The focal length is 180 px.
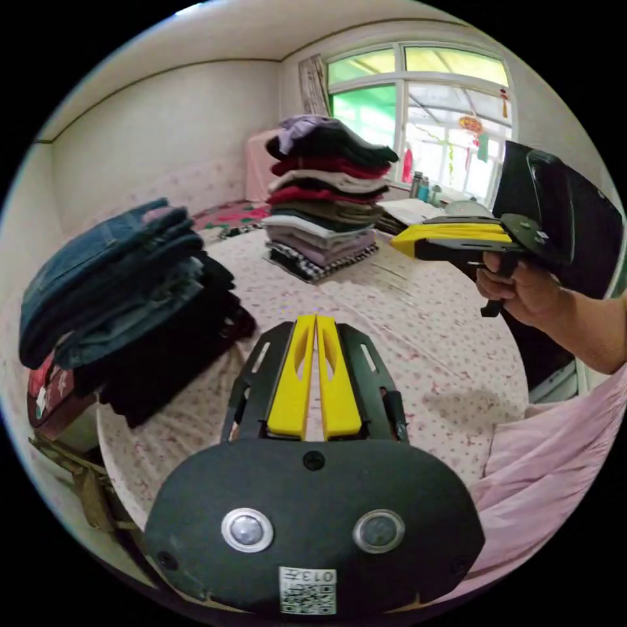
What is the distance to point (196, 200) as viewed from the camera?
1.677 meters

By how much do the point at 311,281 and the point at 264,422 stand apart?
1.577ft

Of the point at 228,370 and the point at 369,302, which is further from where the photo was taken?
the point at 369,302

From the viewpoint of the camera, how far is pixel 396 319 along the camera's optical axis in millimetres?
425

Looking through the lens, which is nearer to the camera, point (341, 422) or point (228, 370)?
point (341, 422)

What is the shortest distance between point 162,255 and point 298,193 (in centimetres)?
40.0

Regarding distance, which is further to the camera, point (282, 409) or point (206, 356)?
point (206, 356)

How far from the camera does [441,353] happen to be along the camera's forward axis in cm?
35.0

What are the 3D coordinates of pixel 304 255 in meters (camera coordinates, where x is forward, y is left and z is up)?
(0.544, 0.037, 0.195)

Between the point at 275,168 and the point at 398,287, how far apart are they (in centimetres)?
53.7

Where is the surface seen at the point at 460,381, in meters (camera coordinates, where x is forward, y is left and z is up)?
(0.297, -0.297, -0.129)

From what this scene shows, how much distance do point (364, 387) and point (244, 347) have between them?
0.344 m

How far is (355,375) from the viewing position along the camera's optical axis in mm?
80

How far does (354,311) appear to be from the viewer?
1.456 feet

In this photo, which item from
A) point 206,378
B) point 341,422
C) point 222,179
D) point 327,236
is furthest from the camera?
point 222,179

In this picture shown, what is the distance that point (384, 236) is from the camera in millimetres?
789

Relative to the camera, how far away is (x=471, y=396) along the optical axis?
0.269m

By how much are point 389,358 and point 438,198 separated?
1293 mm

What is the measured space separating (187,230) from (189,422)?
321mm

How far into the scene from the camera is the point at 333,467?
44 mm

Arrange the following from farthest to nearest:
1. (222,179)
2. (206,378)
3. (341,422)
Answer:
1. (222,179)
2. (206,378)
3. (341,422)

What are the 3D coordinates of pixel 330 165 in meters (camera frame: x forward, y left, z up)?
(0.357, -0.034, 0.376)

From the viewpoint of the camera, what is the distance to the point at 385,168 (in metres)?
0.435
